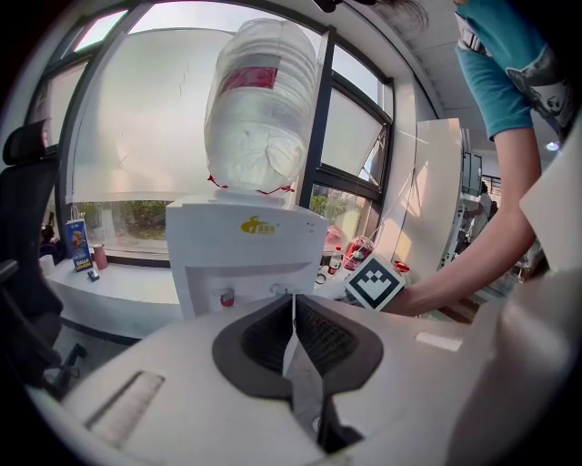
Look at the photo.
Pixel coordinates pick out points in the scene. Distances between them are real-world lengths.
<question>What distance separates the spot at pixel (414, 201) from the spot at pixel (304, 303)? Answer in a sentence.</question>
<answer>In the real scene, the spot at pixel (414, 201) and the spot at pixel (304, 303) are separated by 140.4 centimeters, point to point.</answer>
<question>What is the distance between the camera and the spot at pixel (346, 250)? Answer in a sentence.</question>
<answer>By my estimate, the spot at pixel (346, 250) is 115.7 centimeters from the camera.</answer>
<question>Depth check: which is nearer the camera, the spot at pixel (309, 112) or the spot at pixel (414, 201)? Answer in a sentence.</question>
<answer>Of the spot at pixel (309, 112) and the spot at pixel (414, 201), nearest the camera position is the spot at pixel (309, 112).</answer>
